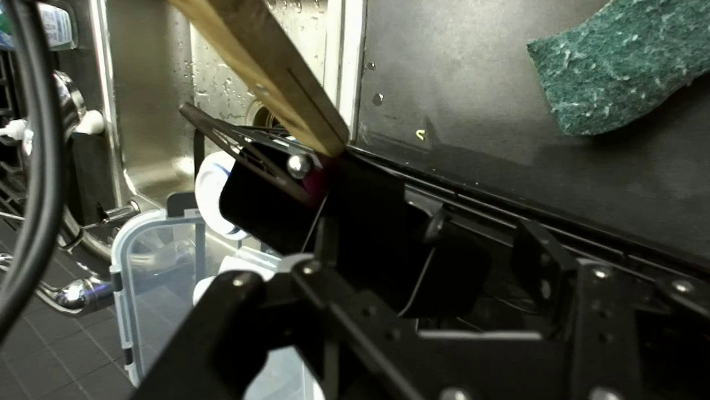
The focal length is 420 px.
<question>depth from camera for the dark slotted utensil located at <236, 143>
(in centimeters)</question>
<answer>27.6 cm</answer>
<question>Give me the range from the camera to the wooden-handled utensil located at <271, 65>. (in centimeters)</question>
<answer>13.2 cm</answer>
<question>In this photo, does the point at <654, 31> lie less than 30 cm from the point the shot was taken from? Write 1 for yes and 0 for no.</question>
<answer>1</answer>
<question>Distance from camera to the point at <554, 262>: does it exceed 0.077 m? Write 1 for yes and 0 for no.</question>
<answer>1</answer>
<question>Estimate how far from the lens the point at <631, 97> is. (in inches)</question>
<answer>9.6 in</answer>
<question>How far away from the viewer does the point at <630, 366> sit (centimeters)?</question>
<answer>7.7 cm</answer>
